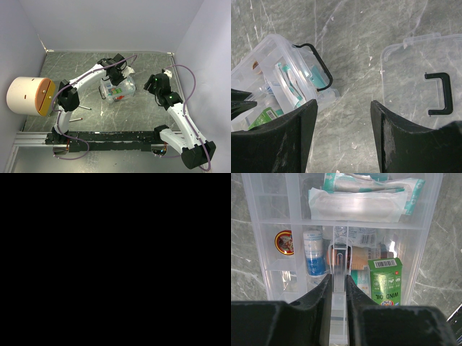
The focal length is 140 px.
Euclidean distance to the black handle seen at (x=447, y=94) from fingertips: 0.21 meters
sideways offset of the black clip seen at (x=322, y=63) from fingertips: 0.05 meters left
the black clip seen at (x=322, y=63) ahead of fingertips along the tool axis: 0.13 meters
